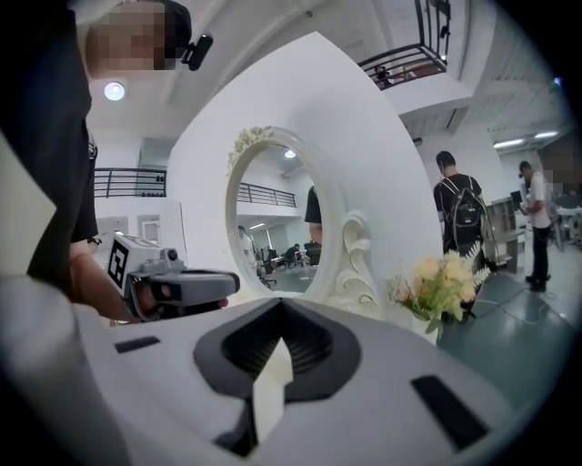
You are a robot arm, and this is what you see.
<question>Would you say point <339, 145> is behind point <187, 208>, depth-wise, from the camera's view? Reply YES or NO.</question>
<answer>NO</answer>
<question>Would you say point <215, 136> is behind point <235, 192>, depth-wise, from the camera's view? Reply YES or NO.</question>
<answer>YES</answer>
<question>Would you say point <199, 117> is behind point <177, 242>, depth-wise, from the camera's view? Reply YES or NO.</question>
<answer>NO</answer>
